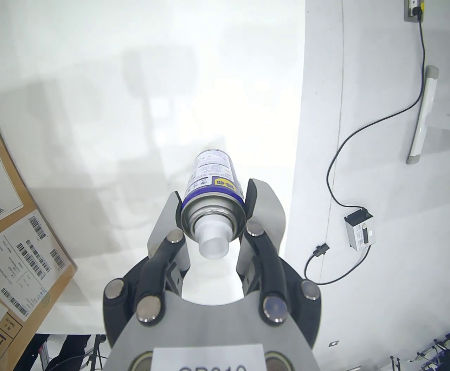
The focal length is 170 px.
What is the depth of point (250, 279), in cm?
8.3
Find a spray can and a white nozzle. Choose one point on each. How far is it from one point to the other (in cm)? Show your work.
Spray can: at (213, 214), depth ≈ 10.3 cm
White nozzle: at (213, 231), depth ≈ 9.7 cm
Offset in the image plane ≈ 0.9 cm
Depth offset = 10.3 - 9.7 = 0.6 cm
Distance = sqrt(offset in the image plane^2 + depth offset^2) = sqrt(0.9^2 + 0.6^2) = 1.1 cm
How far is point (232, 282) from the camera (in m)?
0.309
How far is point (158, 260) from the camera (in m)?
0.076
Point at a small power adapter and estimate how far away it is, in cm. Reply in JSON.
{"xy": [360, 222], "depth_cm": 92.0}
